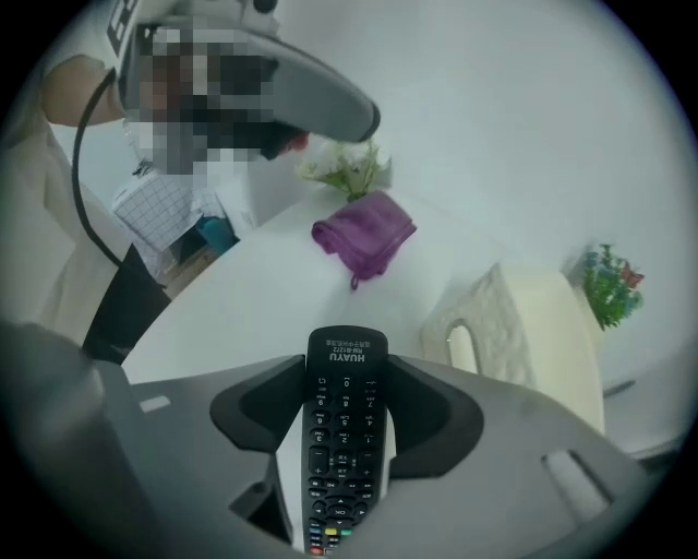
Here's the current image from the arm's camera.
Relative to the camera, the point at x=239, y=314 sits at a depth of 0.151 metres.
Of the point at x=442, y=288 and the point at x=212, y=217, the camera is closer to the point at x=442, y=288.
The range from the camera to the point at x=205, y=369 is 0.115 metres.
